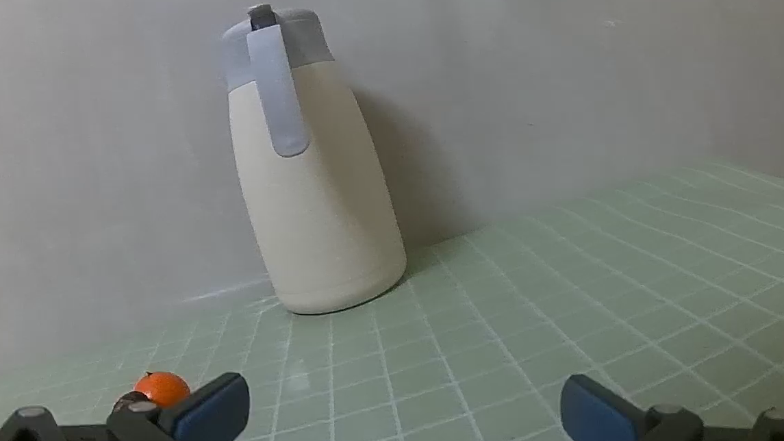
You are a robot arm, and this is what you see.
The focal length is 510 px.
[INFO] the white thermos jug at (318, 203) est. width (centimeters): 11.6
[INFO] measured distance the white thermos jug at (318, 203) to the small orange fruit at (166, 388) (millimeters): 186
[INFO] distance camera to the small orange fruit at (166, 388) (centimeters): 29.4
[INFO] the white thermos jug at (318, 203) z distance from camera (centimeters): 40.0
